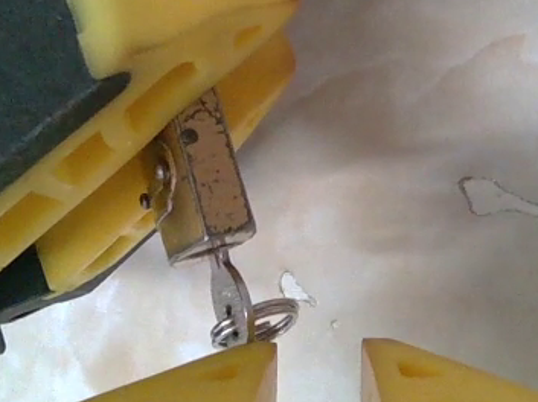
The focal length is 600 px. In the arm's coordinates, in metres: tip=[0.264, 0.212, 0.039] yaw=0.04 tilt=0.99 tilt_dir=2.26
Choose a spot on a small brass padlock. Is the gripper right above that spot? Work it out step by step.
Small brass padlock: pixel (204, 178)
Going straight down, the gripper lands at: (422, 356)
Error right in the image ≈ -0.001 m
Error up in the image ≈ 0.027 m
Image right, in the arm's axes = (cos(yaw), sin(yaw)) = (cos(0.04), sin(0.04)) = (0.999, 0.040)
Image up, in the arm's axes = (-sin(yaw), cos(yaw)) = (-0.040, 0.999)
Move = error right × image right + error up × image up = -0.001 × (0.999, 0.040) + 0.027 × (-0.040, 0.999) = (-0.002, 0.027) m
Target = tip + move = (0.264, 0.212) + (-0.002, 0.027) = (0.262, 0.239) m
Distance to move = √((-0.002)² + 0.027²) = 0.027 m
Lined up (within 0.02 m)? 0.027 ≥ 0.02, so no
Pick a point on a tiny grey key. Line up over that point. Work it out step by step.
Tiny grey key: pixel (227, 296)
Going straight down, the gripper lands at: (422, 356)
Error right in the image ≈ -0.013 m
Error up in the image ≈ 0.012 m
Image right, in the arm's axes = (cos(yaw), sin(yaw)) = (cos(0.04), sin(0.04)) = (0.999, 0.040)
Image up, in the arm's axes = (-sin(yaw), cos(yaw)) = (-0.040, 0.999)
Move = error right × image right + error up × image up = -0.013 × (0.999, 0.040) + 0.012 × (-0.040, 0.999) = (-0.013, 0.011) m
Target = tip + move = (0.264, 0.212) + (-0.013, 0.011) = (0.251, 0.223) m
Distance to move = √((-0.013)² + 0.011²) = 0.017 m
Lined up before moving (within 0.02 m)? 0.017 < 0.02, so yes
